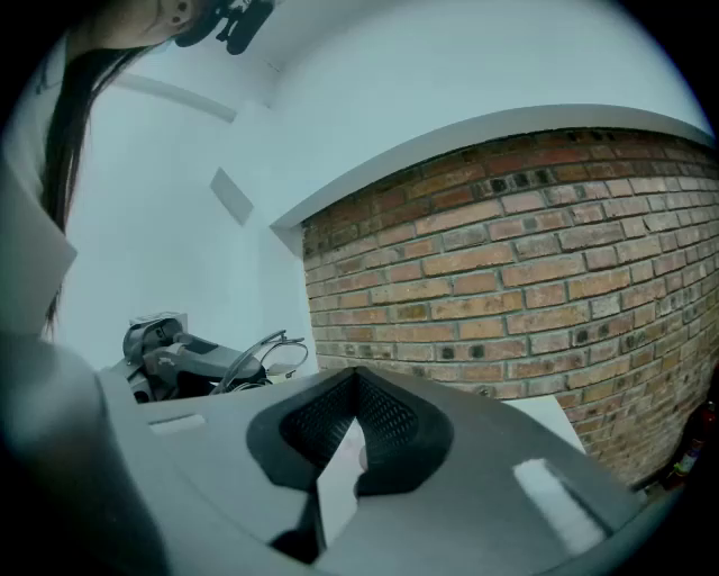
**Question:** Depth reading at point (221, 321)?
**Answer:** 0.480 metres

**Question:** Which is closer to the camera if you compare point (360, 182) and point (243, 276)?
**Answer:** point (360, 182)

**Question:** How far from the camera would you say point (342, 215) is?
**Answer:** 0.605 metres

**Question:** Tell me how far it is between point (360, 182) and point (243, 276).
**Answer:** 0.525 metres

